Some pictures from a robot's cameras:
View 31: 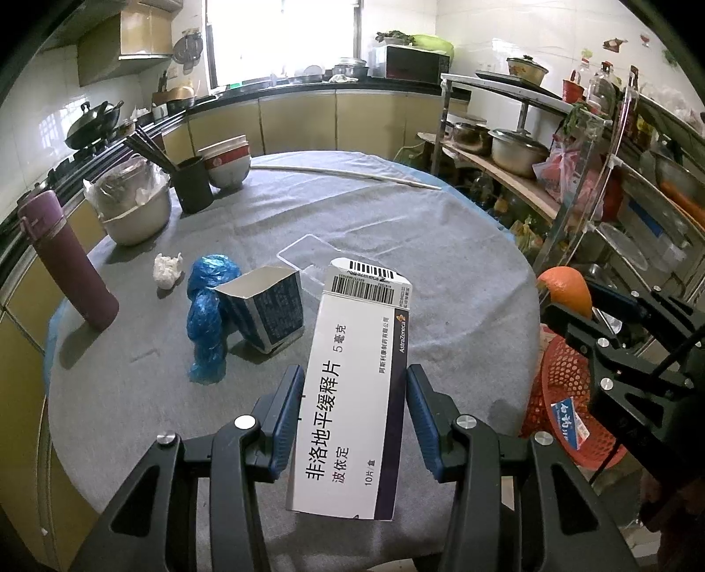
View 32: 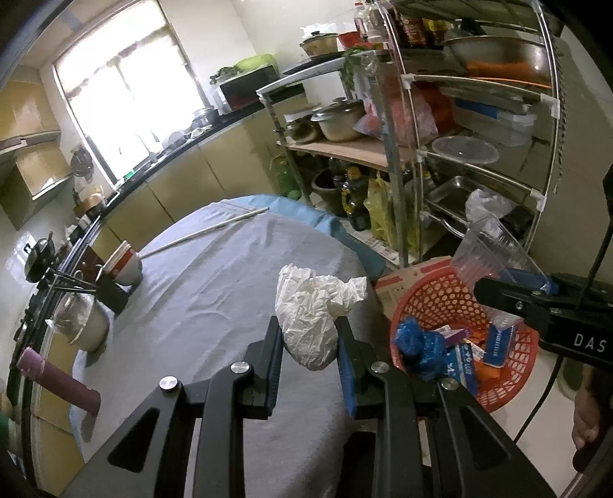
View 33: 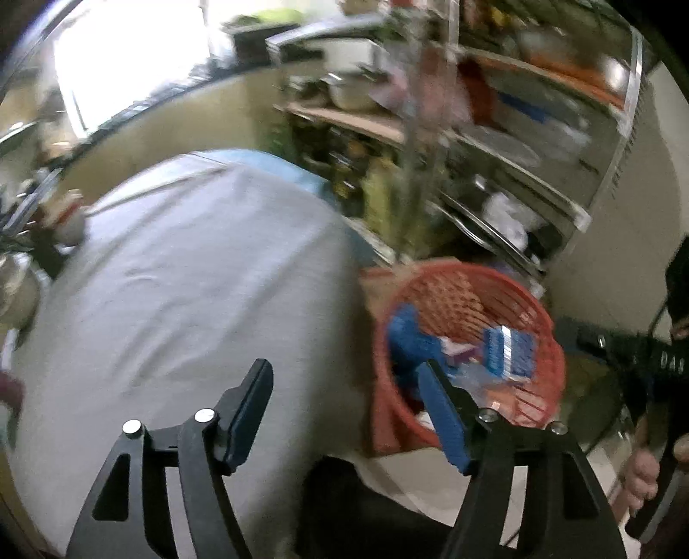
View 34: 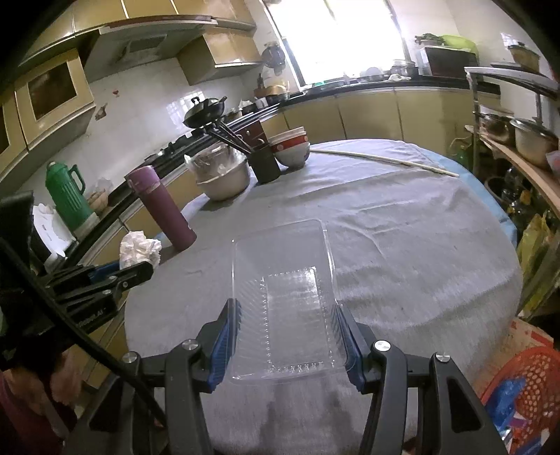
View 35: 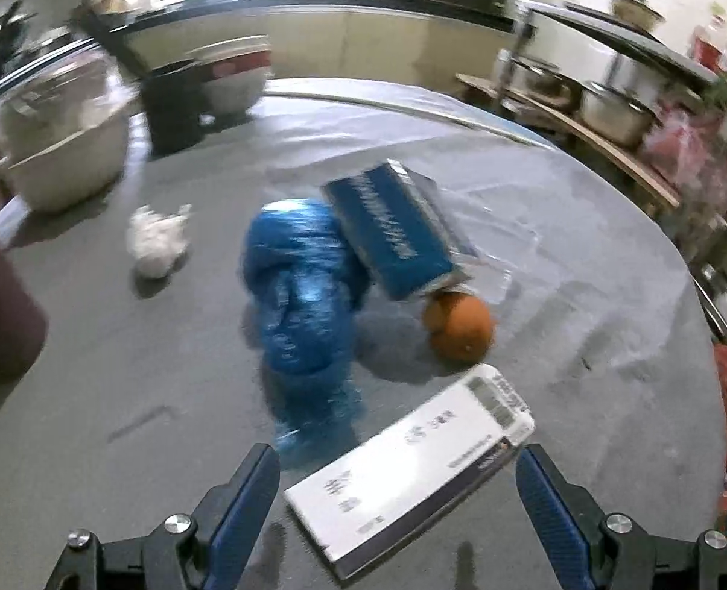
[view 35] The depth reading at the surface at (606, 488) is 15 cm.
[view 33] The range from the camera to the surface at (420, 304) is 35 cm.
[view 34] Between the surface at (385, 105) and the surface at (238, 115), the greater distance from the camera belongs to the surface at (238, 115).
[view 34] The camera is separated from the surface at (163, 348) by 27 cm.
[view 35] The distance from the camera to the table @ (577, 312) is 25 cm.
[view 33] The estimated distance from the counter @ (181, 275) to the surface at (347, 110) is 69 cm.
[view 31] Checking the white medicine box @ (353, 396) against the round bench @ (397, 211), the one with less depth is the white medicine box.
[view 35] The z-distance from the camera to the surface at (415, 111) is 50 cm.
